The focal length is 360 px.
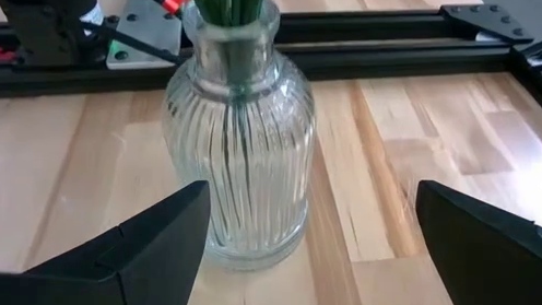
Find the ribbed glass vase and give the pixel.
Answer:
(238, 121)

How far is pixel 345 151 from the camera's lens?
23.7 cm

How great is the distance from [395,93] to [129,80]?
203 millimetres

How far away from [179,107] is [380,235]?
13.0cm

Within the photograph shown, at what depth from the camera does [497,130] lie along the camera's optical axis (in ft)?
0.82

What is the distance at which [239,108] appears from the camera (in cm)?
12.7

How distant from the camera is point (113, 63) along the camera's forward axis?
25.5 cm

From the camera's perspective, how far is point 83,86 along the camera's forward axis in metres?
0.27

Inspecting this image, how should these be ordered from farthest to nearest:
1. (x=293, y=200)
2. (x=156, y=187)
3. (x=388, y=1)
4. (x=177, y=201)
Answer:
(x=388, y=1) > (x=156, y=187) > (x=293, y=200) > (x=177, y=201)

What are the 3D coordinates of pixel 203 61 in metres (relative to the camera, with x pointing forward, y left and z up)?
(0.118, 0.022, 0.030)

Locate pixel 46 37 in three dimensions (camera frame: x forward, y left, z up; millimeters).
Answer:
(238, 149, 76)

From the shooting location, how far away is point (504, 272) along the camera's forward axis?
6.9 centimetres

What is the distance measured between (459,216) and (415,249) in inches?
4.74

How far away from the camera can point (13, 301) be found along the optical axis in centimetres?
4.1

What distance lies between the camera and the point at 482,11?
0.32 m

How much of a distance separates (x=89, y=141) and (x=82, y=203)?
49 millimetres

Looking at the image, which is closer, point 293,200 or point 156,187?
point 293,200

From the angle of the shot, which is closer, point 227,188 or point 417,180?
point 227,188
